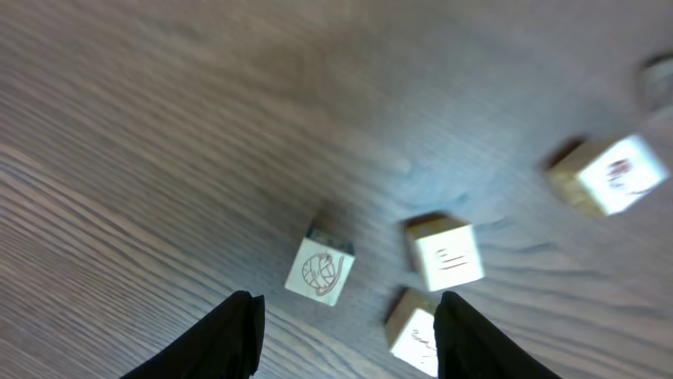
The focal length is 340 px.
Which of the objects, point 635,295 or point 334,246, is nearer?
point 334,246

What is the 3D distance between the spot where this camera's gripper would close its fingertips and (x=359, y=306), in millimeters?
127

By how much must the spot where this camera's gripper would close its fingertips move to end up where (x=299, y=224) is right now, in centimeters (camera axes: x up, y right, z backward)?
(1.2, -2.3, -11.6)

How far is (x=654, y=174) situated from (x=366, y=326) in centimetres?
17.8

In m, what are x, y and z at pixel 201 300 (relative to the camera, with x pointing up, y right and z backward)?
(-0.070, -0.087, -0.216)

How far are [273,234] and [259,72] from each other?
98mm

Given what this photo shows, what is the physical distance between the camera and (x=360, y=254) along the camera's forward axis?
8.36 inches

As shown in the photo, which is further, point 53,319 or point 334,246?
point 53,319

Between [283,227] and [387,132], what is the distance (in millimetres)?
86

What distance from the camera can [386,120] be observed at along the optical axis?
8.07 inches

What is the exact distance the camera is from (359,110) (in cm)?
20.5

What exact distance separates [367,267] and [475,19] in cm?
16.2

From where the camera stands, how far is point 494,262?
0.211 metres

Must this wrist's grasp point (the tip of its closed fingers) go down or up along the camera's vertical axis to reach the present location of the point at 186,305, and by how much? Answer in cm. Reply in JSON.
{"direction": "down", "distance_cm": 4.0}

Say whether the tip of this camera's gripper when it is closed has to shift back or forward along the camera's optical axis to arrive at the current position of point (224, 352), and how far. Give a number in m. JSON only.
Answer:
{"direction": "back", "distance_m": 0.022}

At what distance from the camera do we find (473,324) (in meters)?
0.073

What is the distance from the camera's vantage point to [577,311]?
213mm

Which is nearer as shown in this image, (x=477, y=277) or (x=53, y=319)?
(x=477, y=277)

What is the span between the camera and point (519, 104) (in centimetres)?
20.3

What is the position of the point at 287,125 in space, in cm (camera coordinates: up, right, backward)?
(3.9, -3.0, -20.6)

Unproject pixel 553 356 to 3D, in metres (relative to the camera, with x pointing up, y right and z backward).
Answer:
(-0.106, 0.138, -0.216)

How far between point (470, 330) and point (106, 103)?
232 millimetres

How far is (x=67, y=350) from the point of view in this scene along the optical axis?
0.723ft

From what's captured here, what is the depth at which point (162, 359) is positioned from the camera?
0.060m
